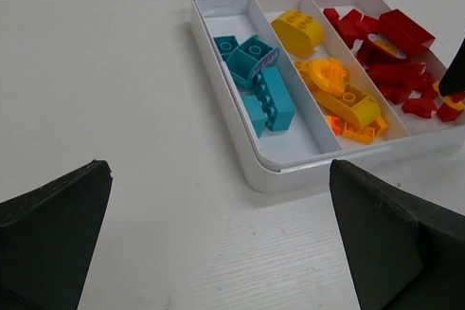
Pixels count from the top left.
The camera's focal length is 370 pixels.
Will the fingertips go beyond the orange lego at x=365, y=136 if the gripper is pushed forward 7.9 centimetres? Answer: Nope
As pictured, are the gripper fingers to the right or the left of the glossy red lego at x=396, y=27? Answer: Left
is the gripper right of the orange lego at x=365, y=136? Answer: Nope
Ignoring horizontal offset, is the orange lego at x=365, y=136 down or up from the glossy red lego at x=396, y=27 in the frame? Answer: Down
